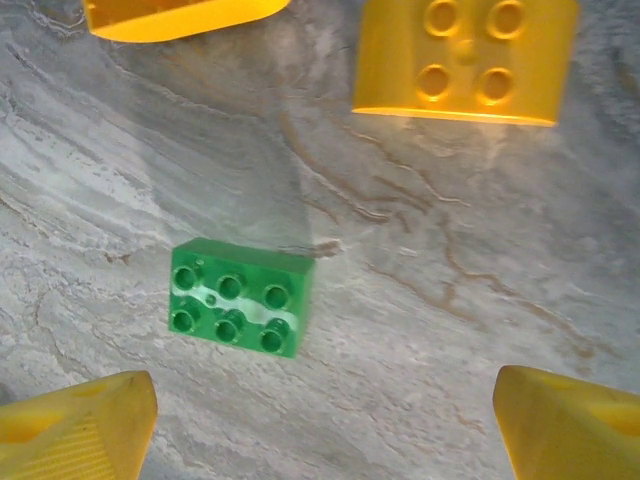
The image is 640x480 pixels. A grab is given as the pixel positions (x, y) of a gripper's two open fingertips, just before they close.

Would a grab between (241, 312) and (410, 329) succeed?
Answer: No

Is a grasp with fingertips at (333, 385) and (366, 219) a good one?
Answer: No

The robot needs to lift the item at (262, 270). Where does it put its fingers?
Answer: [[240, 353], [254, 220]]

